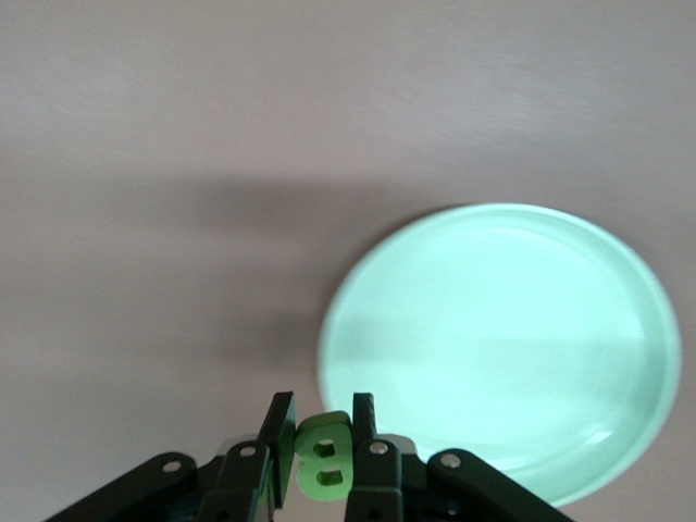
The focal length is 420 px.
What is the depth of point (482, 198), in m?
0.24
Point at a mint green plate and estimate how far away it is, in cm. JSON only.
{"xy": [508, 334], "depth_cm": 25.7}
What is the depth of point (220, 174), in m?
0.26
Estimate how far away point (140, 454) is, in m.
0.31
